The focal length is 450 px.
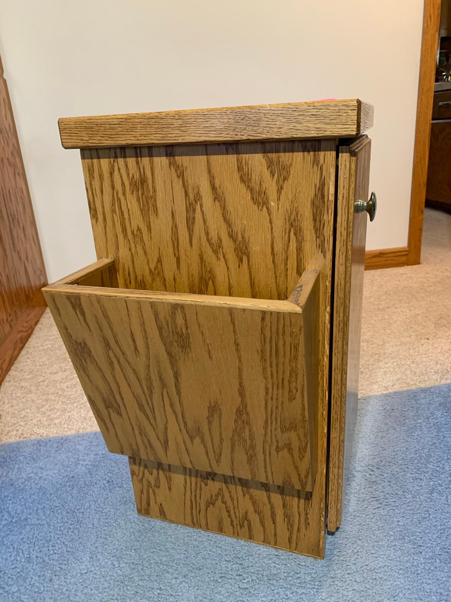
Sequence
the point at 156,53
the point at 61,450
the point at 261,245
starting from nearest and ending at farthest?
the point at 261,245 → the point at 61,450 → the point at 156,53

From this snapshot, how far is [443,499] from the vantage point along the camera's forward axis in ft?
2.72

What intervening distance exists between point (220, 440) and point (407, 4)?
183 cm

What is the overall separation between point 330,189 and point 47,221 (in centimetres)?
154

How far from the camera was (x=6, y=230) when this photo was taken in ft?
4.92

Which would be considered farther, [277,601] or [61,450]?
[61,450]

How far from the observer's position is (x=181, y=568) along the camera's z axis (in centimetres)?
73

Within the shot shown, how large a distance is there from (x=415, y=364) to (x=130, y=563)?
93cm

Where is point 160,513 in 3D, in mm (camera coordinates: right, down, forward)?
(-119, 389, 826)

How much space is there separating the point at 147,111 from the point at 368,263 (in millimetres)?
1142

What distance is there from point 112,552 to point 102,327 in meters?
0.43

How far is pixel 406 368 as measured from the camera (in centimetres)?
127

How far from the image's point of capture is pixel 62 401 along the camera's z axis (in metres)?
1.23

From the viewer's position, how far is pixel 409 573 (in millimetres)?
697

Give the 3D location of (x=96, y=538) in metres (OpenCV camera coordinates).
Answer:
(-0.23, 0.42, 0.79)

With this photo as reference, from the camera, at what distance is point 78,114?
168cm

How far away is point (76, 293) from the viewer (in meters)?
0.56

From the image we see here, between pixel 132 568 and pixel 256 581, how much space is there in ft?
0.66

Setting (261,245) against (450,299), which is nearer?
(261,245)

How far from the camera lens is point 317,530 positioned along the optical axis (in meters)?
0.71

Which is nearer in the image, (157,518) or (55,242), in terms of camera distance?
(157,518)

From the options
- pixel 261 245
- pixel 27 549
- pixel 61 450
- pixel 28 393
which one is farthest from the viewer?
pixel 28 393

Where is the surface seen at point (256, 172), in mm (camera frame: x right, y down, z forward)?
(38, -160, 561)
